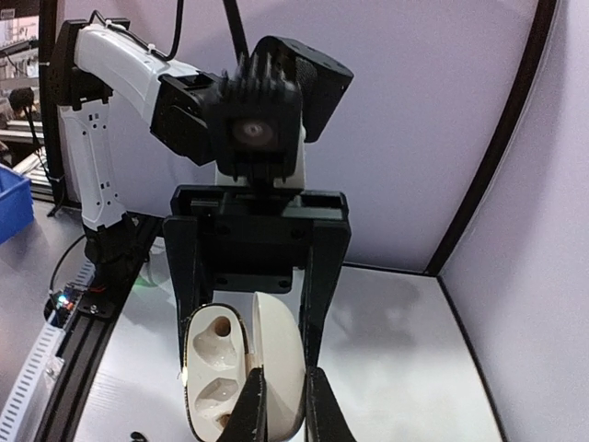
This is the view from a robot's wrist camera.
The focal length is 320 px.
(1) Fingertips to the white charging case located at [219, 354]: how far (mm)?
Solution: 27mm
